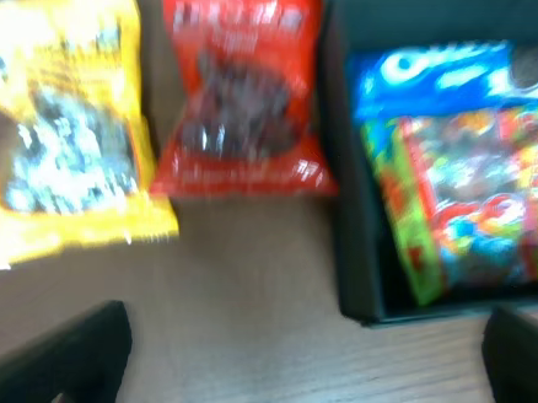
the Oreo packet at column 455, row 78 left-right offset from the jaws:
right: 10.2cm
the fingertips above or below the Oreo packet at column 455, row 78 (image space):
below
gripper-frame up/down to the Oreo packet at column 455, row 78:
up: 1.8cm
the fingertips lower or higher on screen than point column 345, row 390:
higher
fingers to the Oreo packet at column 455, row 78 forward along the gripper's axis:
20.0cm
